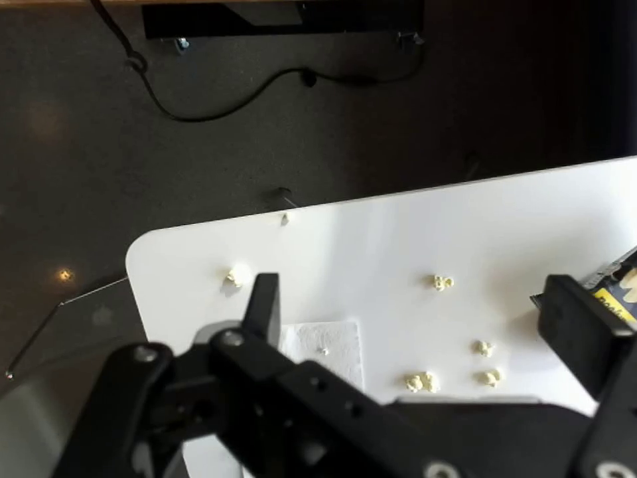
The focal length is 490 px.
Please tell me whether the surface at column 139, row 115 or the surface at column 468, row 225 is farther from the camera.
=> the surface at column 139, row 115
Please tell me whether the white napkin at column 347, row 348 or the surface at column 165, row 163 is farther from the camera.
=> the surface at column 165, row 163
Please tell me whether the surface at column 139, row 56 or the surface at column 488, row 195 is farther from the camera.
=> the surface at column 139, row 56
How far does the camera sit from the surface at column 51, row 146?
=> 1.30 meters
